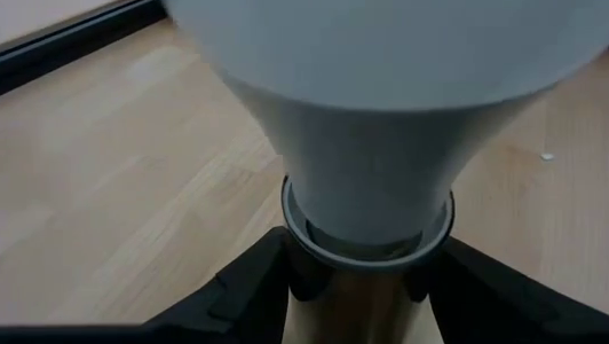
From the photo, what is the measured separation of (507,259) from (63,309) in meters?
0.189

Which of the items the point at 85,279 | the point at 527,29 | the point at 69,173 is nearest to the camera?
the point at 527,29

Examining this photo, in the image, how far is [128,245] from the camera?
0.171 m

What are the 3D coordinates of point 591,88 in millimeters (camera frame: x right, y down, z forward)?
(221, -64, 274)

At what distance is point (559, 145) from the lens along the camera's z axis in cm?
22.3

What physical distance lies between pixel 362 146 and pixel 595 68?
0.354 meters

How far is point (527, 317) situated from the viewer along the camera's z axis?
0.191 feet

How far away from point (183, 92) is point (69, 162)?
0.088 metres

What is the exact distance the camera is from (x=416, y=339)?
0.442 ft

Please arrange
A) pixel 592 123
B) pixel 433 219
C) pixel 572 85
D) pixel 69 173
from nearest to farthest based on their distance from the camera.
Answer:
pixel 433 219
pixel 69 173
pixel 592 123
pixel 572 85

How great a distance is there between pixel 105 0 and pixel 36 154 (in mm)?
257

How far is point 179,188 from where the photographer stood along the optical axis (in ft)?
0.648

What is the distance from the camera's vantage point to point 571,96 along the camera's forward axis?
0.265 m

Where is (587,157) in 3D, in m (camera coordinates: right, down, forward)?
(0.171, -0.009, 0.214)

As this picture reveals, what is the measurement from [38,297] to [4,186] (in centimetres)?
8.1

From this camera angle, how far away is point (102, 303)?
150mm

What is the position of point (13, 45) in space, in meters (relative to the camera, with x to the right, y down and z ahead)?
(-0.215, -0.093, 0.284)

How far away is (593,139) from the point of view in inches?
8.92

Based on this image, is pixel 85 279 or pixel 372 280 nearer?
pixel 372 280

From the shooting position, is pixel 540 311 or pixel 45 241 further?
pixel 45 241

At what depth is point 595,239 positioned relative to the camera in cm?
17.0

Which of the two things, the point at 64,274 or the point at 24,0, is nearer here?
the point at 64,274

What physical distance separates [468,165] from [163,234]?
0.553ft
